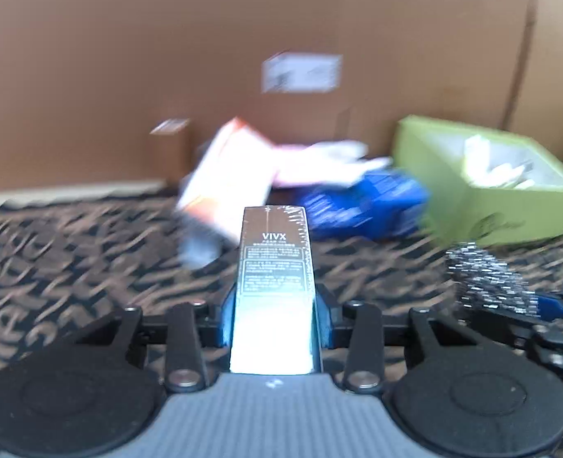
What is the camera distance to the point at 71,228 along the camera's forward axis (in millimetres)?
264

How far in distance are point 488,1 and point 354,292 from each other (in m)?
0.433

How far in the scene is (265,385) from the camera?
63mm

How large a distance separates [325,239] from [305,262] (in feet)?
0.530

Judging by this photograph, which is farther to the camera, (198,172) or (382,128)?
(382,128)

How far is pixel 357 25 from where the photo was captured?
278 mm

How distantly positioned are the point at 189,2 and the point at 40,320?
322 millimetres

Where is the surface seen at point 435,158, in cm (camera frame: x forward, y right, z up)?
(30.8, 17.5, 7.8)

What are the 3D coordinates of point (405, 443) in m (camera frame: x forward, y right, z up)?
(0.043, 0.023, -0.040)

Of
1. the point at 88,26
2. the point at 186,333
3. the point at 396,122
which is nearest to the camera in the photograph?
the point at 186,333

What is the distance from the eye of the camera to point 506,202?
250mm

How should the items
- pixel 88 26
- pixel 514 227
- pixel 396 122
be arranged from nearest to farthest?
1. pixel 88 26
2. pixel 514 227
3. pixel 396 122

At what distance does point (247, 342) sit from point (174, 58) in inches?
11.50

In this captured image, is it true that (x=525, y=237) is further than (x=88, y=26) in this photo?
Yes

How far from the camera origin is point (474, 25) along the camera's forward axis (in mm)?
286

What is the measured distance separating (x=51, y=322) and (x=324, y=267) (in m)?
0.233

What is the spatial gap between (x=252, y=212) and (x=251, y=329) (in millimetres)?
67

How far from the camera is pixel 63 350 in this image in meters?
0.061

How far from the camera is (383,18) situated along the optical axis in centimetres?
27.6

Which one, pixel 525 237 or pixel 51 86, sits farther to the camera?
pixel 525 237

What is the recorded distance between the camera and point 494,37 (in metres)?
0.298

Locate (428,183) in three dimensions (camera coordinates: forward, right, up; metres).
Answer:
(0.328, 0.174, 0.052)

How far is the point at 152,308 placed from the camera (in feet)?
0.685
